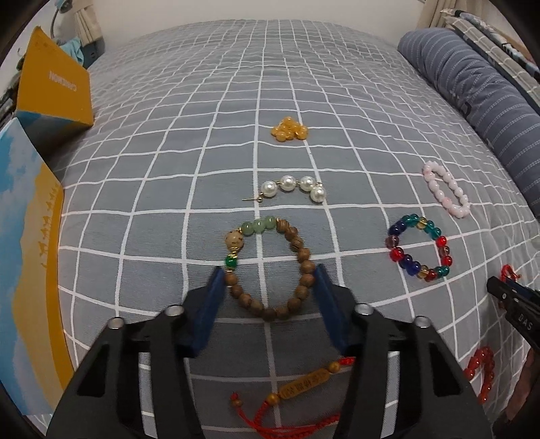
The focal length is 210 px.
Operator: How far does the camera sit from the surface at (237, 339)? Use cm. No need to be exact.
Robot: 10
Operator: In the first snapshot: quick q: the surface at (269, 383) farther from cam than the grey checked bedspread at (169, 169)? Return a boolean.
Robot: false
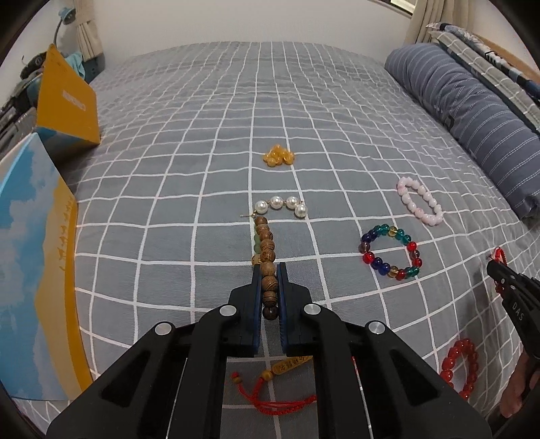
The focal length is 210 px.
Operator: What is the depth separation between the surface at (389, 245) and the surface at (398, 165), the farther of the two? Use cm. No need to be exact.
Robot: 8
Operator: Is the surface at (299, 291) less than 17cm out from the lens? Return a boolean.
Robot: true
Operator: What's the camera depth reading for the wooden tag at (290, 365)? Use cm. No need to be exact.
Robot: 11
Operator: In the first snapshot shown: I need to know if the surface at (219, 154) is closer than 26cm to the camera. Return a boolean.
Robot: true
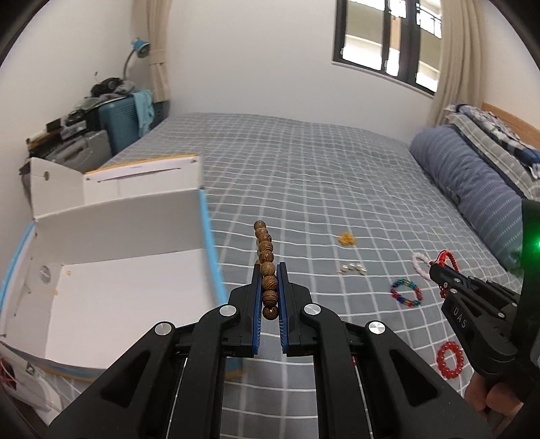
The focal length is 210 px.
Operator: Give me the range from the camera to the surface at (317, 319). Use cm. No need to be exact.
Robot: 7
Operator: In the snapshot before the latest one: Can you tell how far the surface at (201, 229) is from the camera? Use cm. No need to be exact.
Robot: 17
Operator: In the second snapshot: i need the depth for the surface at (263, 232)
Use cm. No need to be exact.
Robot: 13
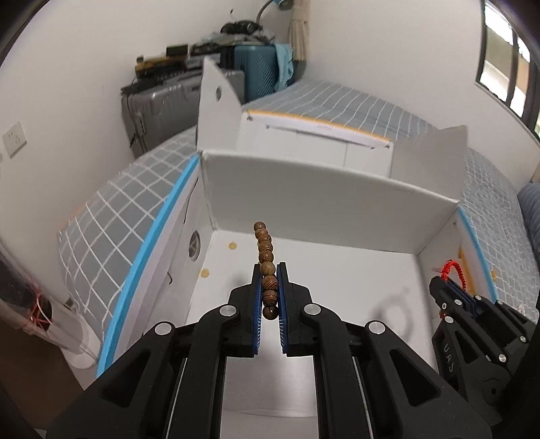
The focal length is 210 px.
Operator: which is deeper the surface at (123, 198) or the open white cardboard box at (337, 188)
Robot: surface at (123, 198)
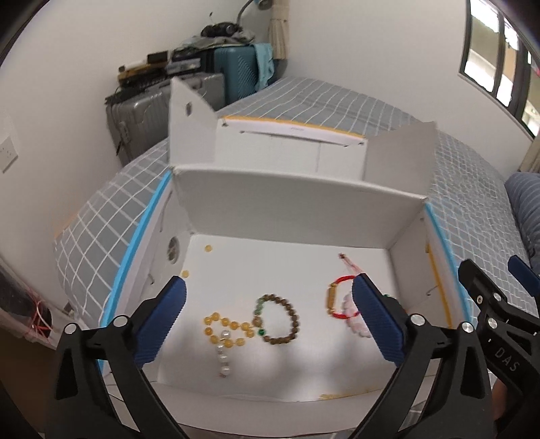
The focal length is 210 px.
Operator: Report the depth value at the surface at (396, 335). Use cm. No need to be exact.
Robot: 6
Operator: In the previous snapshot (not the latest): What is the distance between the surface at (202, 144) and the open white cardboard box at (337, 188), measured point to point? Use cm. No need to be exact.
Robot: 15
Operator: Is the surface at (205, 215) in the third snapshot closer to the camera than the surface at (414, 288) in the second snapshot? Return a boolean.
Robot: false
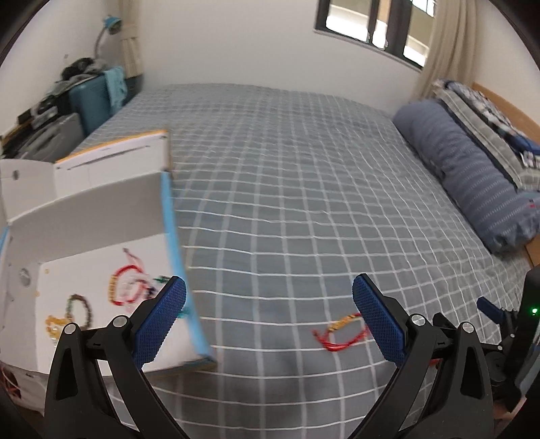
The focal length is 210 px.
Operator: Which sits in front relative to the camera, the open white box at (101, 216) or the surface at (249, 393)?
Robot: surface at (249, 393)
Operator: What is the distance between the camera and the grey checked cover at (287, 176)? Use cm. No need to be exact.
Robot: 49
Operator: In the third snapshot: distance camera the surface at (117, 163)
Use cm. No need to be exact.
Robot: 66
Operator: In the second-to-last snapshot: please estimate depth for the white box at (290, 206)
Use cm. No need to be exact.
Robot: 25
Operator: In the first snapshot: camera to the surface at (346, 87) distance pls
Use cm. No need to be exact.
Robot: 31
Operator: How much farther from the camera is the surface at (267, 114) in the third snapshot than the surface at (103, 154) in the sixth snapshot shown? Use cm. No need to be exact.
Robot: 74
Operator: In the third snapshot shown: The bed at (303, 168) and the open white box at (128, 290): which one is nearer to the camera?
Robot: open white box
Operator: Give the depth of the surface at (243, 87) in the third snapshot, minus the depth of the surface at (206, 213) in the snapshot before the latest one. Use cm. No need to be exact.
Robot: 74
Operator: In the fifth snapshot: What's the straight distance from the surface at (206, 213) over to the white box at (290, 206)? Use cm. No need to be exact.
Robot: 11
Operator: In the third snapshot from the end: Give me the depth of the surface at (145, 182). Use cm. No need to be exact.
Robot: 33
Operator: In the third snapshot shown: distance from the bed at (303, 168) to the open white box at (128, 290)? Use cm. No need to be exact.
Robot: 63
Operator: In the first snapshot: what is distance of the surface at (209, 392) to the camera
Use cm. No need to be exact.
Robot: 9
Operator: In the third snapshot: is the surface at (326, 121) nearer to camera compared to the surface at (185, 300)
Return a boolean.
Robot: false
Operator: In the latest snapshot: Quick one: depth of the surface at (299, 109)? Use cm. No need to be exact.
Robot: 84
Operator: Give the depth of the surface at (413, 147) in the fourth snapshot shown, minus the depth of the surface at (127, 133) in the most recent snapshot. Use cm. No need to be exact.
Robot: -29
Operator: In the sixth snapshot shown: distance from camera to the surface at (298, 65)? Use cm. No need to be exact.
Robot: 88
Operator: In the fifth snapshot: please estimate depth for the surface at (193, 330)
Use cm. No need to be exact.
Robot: 21
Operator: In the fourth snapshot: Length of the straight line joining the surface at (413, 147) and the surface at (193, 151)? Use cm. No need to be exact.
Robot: 46
